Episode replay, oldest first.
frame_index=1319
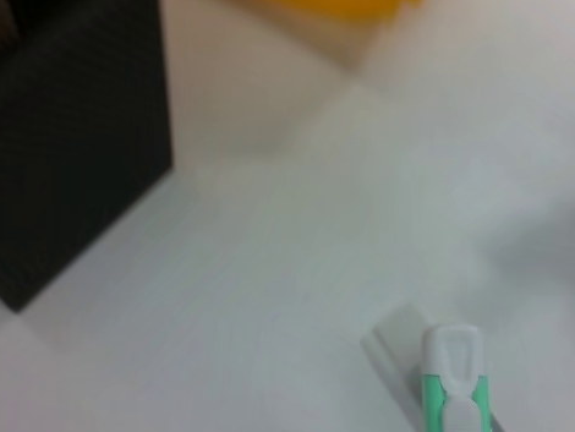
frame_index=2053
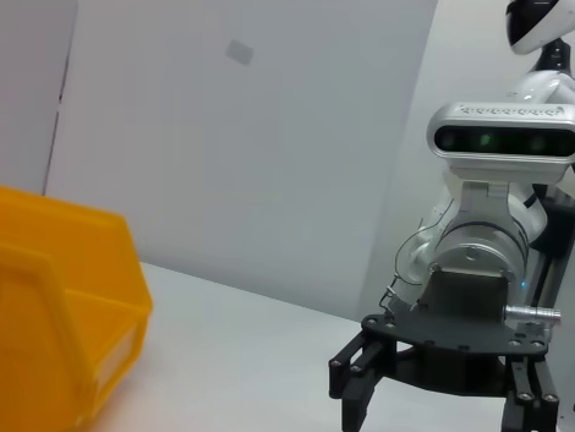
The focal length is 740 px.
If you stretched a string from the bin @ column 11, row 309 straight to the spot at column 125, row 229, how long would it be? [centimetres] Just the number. 13.4
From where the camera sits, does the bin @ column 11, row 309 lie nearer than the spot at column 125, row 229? Yep
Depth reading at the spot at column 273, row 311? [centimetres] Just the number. 79.9
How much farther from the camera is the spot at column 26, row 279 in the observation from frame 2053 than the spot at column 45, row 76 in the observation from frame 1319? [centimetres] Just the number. 24.2
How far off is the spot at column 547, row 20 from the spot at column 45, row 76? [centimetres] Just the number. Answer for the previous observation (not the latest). 21.7
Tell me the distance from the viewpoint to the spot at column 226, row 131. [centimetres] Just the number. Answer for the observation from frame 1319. 26.7
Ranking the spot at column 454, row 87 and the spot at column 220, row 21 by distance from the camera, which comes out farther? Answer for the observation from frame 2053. spot at column 454, row 87
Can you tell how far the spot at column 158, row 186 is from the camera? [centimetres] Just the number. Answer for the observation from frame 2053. 89.9
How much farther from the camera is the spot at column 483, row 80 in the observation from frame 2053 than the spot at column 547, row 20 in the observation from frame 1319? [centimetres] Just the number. 221.1
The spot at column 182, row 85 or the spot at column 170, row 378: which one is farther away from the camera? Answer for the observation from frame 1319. spot at column 182, row 85
